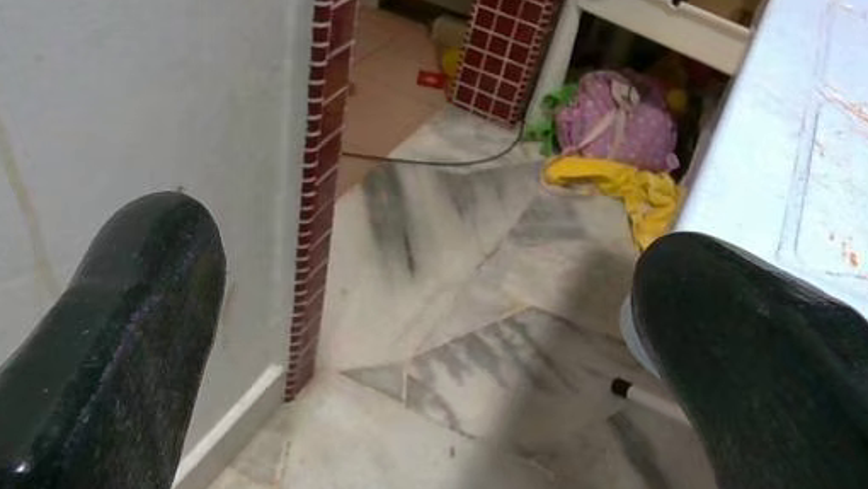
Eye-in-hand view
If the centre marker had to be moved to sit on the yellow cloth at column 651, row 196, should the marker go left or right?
right
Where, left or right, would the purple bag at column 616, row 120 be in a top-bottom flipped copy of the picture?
right
